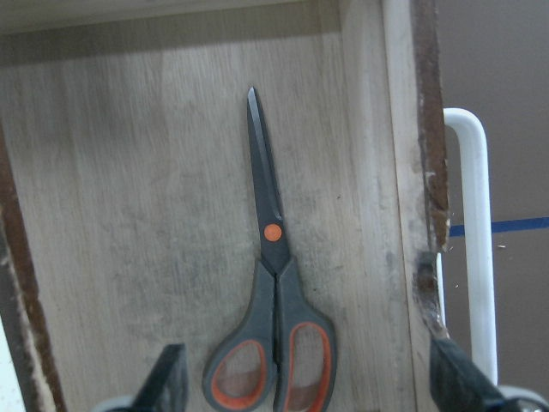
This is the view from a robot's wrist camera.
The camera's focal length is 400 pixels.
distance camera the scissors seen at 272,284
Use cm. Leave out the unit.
22.7
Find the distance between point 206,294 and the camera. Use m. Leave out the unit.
0.233
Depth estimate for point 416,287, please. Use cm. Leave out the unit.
19.1
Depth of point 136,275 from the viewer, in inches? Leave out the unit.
9.0
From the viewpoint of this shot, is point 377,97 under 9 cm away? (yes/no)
No
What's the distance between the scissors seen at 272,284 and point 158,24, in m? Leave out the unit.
0.153
